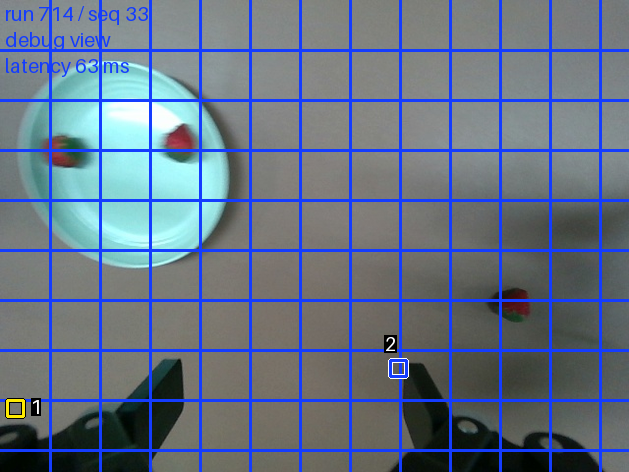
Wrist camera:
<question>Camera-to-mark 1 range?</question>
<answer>approximately 47.9 cm</answer>
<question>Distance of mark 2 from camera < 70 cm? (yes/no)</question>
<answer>yes</answer>
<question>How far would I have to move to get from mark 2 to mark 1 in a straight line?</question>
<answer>approximately 48.4 cm</answer>
